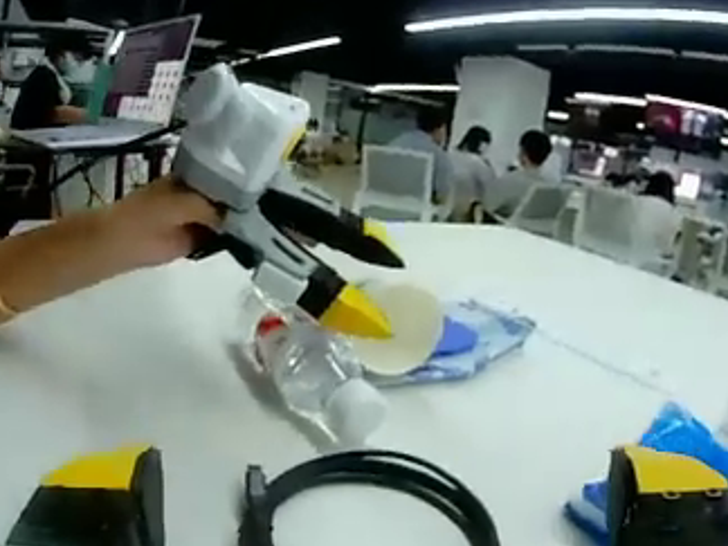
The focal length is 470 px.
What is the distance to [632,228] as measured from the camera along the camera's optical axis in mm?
2333

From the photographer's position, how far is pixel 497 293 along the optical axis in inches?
27.03

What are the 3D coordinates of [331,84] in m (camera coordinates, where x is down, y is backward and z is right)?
(-2.131, -5.109, -0.372)

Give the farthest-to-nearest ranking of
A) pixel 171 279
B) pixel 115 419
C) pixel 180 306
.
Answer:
1. pixel 171 279
2. pixel 180 306
3. pixel 115 419

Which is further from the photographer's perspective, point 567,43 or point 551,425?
point 567,43

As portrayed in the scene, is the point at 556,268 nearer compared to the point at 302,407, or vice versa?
the point at 302,407

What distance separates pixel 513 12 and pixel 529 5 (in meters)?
0.18

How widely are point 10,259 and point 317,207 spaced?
0.805 feet

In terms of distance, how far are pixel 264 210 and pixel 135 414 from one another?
18.1 centimetres

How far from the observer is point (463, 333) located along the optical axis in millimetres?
473

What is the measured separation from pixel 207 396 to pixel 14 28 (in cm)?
570.8

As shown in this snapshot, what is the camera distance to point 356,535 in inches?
8.74

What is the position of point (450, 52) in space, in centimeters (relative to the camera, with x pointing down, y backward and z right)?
(-235.7, -469.0, 93.2)

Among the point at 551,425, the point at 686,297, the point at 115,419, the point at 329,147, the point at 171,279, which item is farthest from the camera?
the point at 329,147

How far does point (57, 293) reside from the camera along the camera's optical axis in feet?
0.97

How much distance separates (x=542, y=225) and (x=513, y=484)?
271.7 cm

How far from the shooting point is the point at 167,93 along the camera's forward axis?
0.84 meters

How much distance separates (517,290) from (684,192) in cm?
291.4

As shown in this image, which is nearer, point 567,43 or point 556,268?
point 556,268

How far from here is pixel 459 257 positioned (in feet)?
2.89

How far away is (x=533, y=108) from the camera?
4476mm

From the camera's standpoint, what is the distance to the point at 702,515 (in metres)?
0.07

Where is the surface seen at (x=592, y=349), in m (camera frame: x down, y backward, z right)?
(0.092, -0.506, 0.263)
